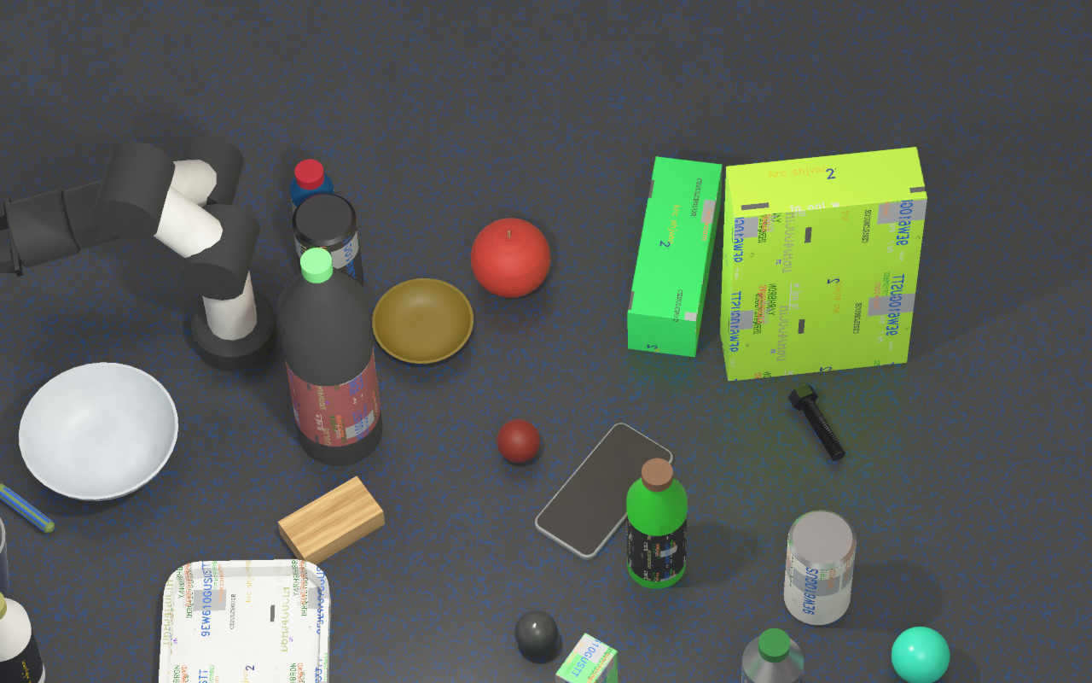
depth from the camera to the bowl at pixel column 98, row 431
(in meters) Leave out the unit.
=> 3.51
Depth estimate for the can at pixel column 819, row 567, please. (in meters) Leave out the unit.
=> 3.27
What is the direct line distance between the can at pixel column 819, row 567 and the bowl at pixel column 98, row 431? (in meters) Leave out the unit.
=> 0.77
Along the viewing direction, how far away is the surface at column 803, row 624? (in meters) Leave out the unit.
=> 3.37
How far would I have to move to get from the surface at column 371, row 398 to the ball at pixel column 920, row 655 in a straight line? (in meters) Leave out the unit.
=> 0.60
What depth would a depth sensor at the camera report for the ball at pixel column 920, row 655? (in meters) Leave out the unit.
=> 3.29
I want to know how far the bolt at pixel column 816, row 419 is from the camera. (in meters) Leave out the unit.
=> 3.48
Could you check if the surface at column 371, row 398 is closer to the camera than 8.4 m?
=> yes
